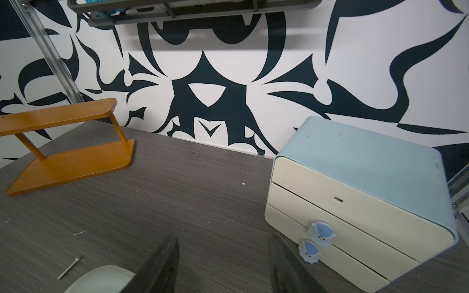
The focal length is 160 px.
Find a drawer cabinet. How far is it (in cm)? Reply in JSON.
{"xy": [356, 189], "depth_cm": 18.0}
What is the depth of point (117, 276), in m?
0.215
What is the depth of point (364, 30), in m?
0.290
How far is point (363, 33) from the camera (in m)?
0.293
